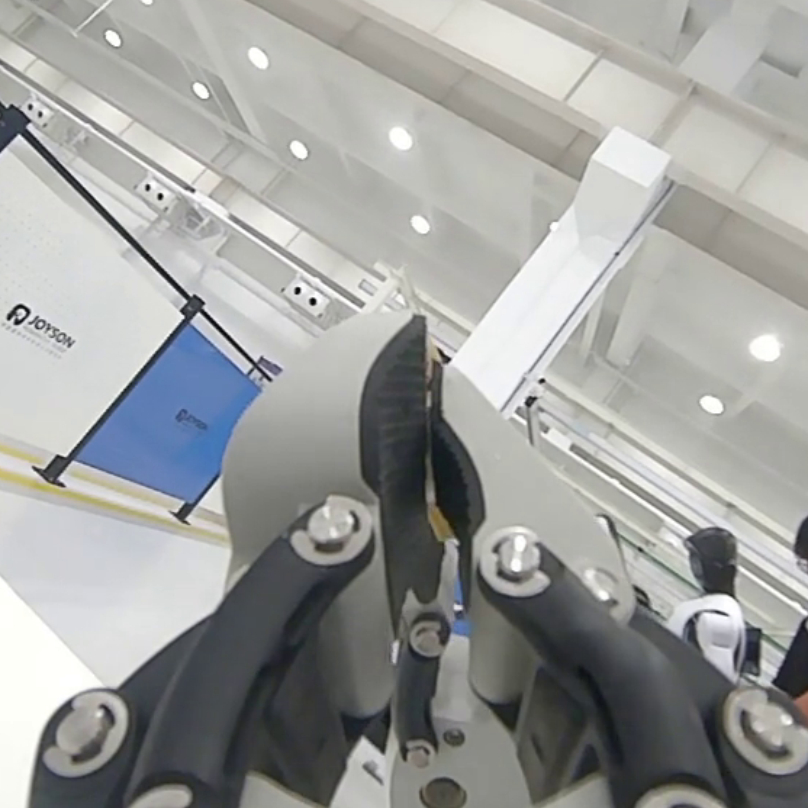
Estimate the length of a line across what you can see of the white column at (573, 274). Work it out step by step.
Physical size: about 77.8 cm
Edge pixels: (537, 249), (601, 294)
Apparent size = sqrt((601 - 537)^2 + (294 - 249)^2) = 78 px
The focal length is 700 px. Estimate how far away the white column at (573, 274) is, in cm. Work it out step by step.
Distance = focal length * physical size / apparent size = 700 * 77.8 / 78 = 698.2 cm
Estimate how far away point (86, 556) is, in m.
2.764
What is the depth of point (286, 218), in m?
8.466
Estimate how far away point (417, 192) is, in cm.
861.4
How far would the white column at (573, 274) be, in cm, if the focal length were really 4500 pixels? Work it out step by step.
Distance = focal length * physical size / apparent size = 4500 * 77.8 / 78 = 4488.5 cm
